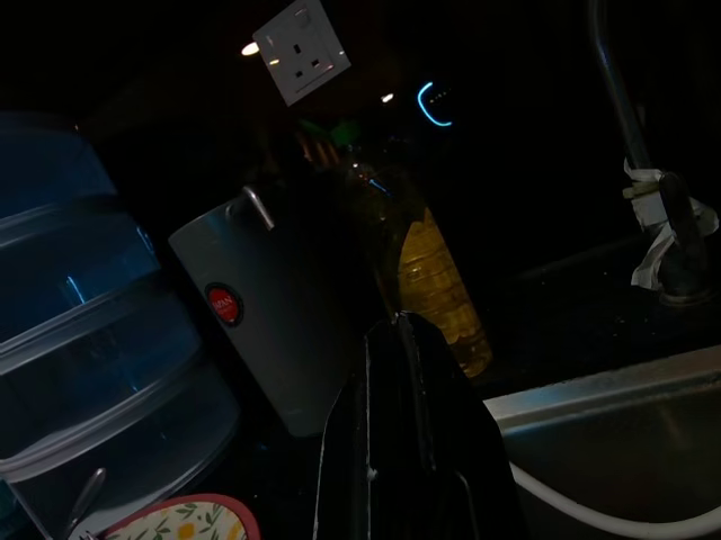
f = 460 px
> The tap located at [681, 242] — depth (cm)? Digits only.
32.3
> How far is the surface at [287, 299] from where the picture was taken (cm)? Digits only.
43.8
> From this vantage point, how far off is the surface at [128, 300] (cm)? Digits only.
47.9
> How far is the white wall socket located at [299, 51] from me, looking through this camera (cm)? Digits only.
48.0
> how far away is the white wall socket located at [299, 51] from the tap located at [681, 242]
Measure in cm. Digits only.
39.2
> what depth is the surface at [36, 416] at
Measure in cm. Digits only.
51.5
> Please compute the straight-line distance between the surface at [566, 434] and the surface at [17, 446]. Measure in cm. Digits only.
53.6
